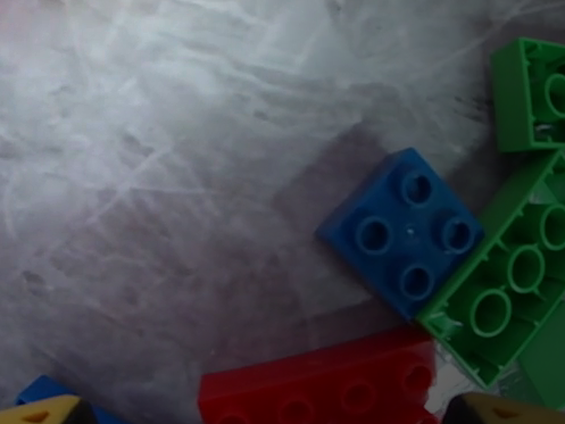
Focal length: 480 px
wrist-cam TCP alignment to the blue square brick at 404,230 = 3.0 centimeters to the right, 2.2 centimeters up.
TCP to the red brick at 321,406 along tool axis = 1.5 centimeters.
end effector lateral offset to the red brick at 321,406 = 1.0 centimeters to the right.
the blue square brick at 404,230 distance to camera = 11.6 centimeters.
